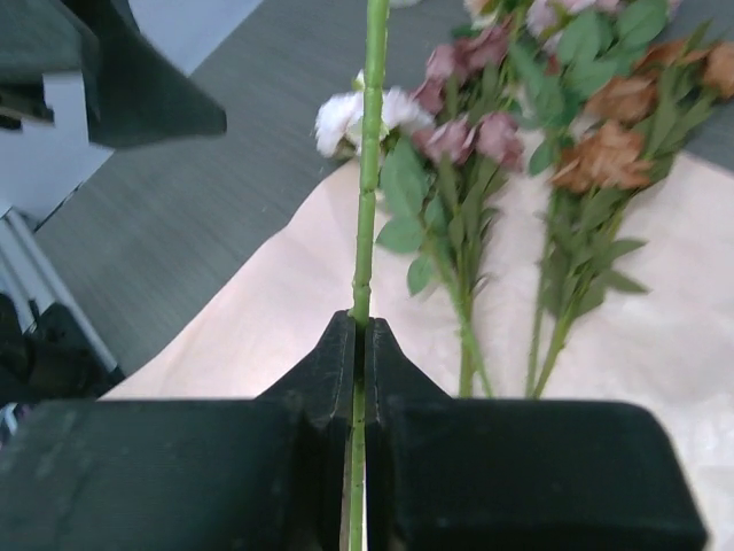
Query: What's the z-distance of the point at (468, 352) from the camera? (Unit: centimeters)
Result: I'd say 34.2 cm.
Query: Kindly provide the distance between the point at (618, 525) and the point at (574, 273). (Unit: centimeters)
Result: 32.3 cm or so.
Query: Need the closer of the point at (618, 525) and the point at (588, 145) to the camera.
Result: Should be the point at (618, 525).
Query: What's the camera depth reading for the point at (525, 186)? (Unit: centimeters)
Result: The point at (525, 186) sits about 38.6 cm away.
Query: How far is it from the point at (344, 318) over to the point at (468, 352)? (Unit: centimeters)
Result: approx 22.4 cm
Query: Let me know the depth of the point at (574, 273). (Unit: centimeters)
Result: Maybe 32.4 cm.
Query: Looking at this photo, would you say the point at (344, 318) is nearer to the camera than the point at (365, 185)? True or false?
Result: false
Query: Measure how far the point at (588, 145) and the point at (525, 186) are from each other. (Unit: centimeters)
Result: I'd say 7.8 cm.
